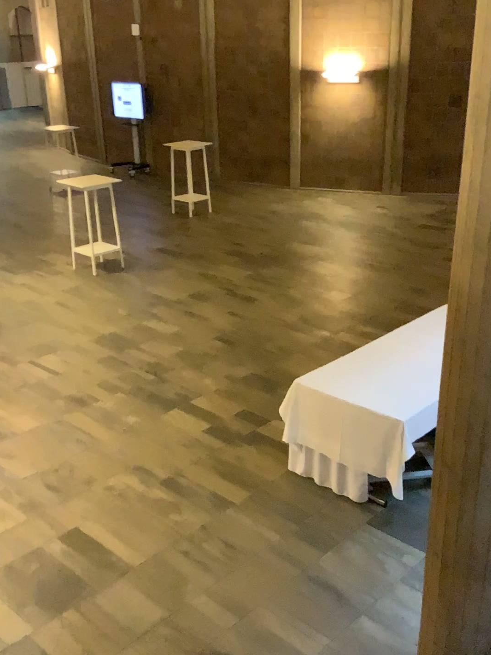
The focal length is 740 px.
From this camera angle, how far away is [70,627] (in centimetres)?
384

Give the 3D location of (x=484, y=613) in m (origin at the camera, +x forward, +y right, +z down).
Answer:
(2.84, 0.94, 1.12)

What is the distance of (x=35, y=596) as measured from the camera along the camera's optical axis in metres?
4.06

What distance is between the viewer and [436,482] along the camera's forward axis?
283 centimetres

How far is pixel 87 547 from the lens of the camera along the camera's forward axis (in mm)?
4480

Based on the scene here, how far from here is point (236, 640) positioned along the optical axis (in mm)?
3750

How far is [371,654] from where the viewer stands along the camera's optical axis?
11.9 feet

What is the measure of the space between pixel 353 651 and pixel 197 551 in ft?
3.87

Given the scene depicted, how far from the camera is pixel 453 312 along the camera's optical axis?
100 inches

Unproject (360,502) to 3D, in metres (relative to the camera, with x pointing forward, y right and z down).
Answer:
(4.83, 0.76, 1.16)

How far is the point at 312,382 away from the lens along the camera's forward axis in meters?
4.96

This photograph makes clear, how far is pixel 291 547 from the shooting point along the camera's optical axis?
4464 millimetres

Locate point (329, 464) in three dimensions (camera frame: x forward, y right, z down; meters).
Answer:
(4.92, 0.56, 0.92)
